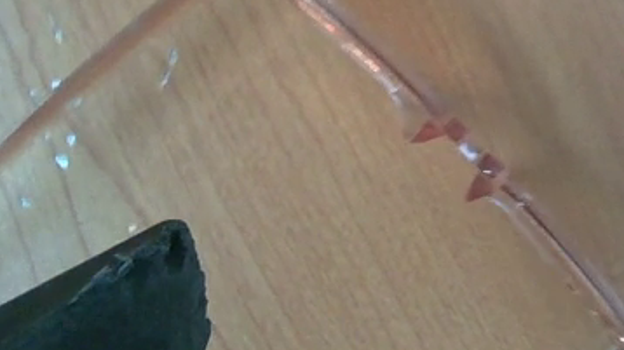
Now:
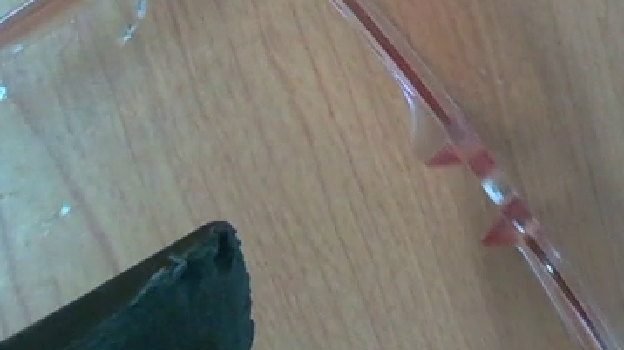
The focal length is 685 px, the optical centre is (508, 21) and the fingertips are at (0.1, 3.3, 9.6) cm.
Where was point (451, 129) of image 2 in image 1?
[427, 105]
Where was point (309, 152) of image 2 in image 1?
[321, 154]
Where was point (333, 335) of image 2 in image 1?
[362, 303]
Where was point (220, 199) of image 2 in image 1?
[255, 202]
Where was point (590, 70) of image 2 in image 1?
[539, 55]
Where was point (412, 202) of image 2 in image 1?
[410, 184]
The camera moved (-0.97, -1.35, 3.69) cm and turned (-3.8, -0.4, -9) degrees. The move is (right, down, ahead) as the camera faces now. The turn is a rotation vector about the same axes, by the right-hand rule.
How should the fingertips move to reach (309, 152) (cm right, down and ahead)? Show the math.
In image 1: (321, 154)
Lens distortion: small
Without the rotation = (321, 154) rotated by (3.8, 0.4, 9) degrees = (313, 77)
Shift in y = 77 − 152 = -75 px
Pixels from centre = 77 − 21 = 56 px
Depth = (focal length × move down − pixels from centre × move ahead) ÷ shift = (685 × (-1.35) − 56 × 3.69) ÷ (-75) = (-924.75 − 206.64) ÷ (-75) = -1131.39 ÷ (-75) = 15.1 cm
Right of the camera = (x − centre x) × depth ÷ focal length = (309 − 508) × 15.1 ÷ 685 = -4.4 cm
Down from the camera = (y − centre y) × depth ÷ focal length = (152 − 21) × 15.1 ÷ 685 = 2.9 cm
Offset = (right, down, depth) − fingertips = (-4.4, 2.9, 15.1) − (0.1, 3.3, 9.6) = (-4.5, -0.4, 5.5) cm
If I closed now, would that point be between the fingertips? no
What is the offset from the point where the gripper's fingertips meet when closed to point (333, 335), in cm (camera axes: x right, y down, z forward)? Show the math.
In image 1: (362, 303)
Lens distortion: small
Without the rotation = (362, 303) rotated by (3.8, 0.4, 9) degrees = (333, 226)
Shift in y = 226 − 335 = -109 px
Pixels from centre = 226 − 21 = 205 px
Depth = (focal length × move down − pixels from centre × move ahead) ÷ shift = (685 × (-1.35) − 205 × 3.69) ÷ (-109) = (-924.75 − 756.45) ÷ (-109) = -1681.2 ÷ (-109) = 15.4 cm
Right of the camera = (x − centre x) × depth ÷ focal length = (333 − 508) × 15.4 ÷ 685 = -3.9 cm
Down from the camera = (y − centre y) × depth ÷ focal length = (335 − 21) × 15.4 ÷ 685 = 7.1 cm
Offset = (right, down, depth) − fingertips = (-3.9, 7.1, 15.4) − (0.1, 3.3, 9.6) = (-4.0, 3.8, 5.8) cm
If I closed now, would that point be between the fingertips? no
